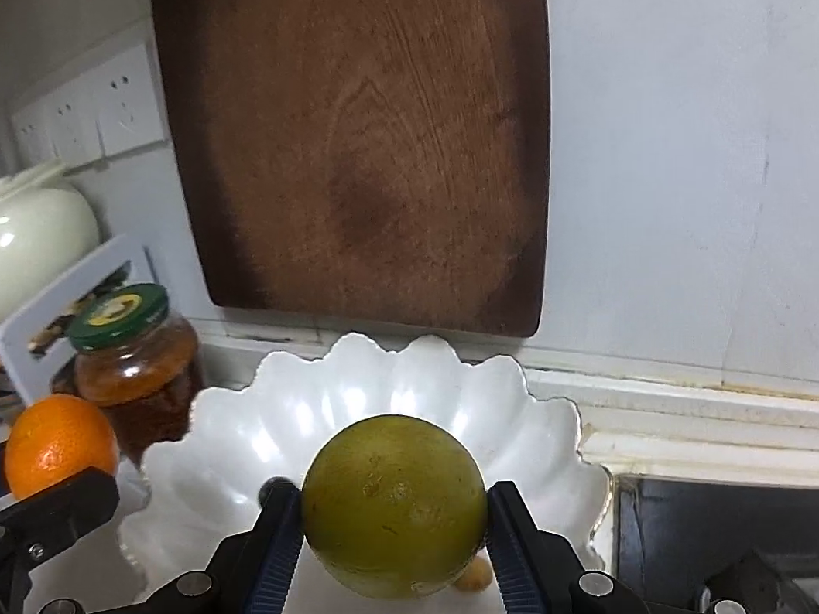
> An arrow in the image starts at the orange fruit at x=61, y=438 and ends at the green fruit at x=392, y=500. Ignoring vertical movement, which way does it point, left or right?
right
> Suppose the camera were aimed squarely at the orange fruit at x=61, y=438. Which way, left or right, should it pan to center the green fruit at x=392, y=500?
right
